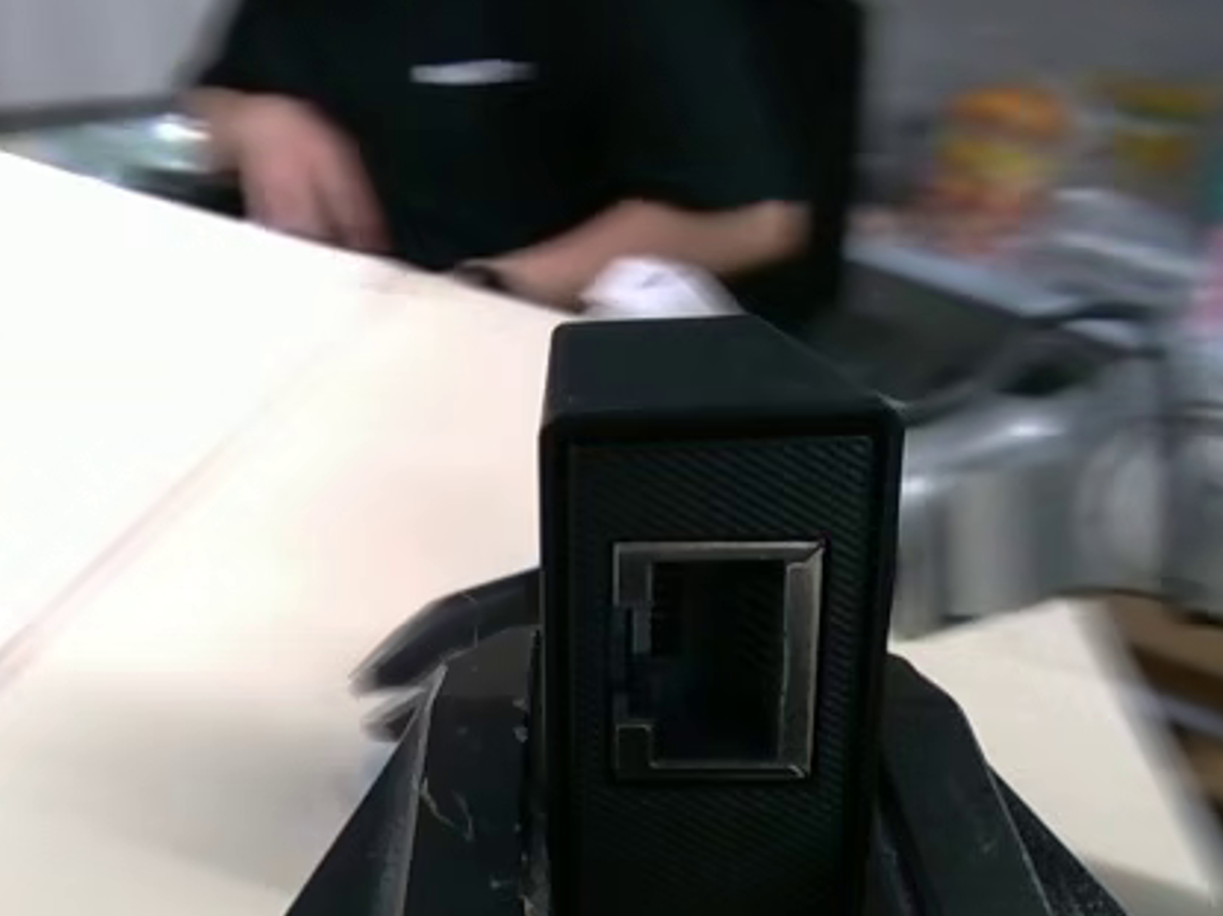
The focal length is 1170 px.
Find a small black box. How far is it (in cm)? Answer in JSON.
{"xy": [720, 481], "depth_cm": 6.8}
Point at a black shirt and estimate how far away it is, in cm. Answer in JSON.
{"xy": [531, 63], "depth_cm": 86.9}
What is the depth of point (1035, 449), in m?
0.309
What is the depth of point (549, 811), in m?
0.072
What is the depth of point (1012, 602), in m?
0.326
